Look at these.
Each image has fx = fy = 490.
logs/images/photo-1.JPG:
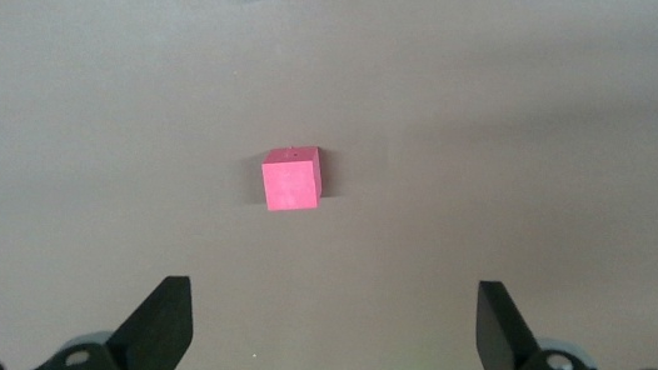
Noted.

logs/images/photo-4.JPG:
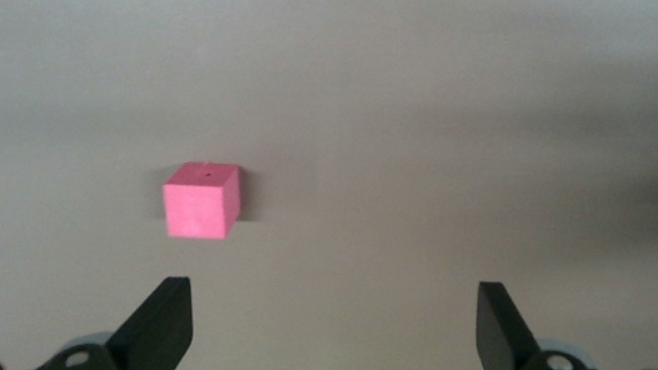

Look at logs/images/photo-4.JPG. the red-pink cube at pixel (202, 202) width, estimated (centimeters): 7.9
